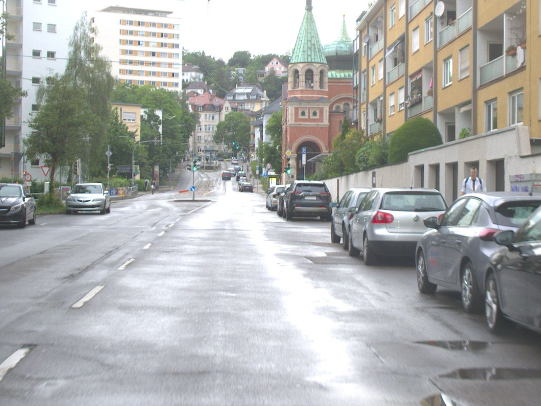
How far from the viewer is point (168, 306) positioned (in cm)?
1341

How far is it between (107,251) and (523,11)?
1065 inches

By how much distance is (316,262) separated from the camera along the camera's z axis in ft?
68.2

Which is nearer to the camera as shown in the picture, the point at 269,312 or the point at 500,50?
the point at 269,312

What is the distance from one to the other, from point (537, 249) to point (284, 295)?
4.75 meters

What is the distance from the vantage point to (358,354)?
10.2 metres

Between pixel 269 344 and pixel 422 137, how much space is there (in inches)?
1677

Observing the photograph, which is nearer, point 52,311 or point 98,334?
point 98,334

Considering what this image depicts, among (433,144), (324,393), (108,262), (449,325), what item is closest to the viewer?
(324,393)

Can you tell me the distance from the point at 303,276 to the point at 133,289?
3.48m

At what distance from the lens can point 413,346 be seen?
1070cm

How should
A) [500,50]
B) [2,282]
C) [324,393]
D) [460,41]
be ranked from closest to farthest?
[324,393] < [2,282] < [500,50] < [460,41]

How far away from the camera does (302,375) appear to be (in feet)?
29.6

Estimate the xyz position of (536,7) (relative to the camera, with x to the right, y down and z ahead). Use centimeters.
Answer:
(1015, -743, 4443)

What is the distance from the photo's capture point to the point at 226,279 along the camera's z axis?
1686 cm

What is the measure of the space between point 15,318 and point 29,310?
2.71 feet

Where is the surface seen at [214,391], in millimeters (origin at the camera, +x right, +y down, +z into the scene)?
(-400, 1330, 8246)

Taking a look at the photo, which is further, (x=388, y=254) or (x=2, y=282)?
(x=388, y=254)

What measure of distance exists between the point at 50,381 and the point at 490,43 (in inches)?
1675

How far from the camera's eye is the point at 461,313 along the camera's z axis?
1326 cm

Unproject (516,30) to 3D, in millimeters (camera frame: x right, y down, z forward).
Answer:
(9406, -6555, 44402)

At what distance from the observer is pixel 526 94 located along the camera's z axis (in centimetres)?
4288

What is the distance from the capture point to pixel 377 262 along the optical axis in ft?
69.5
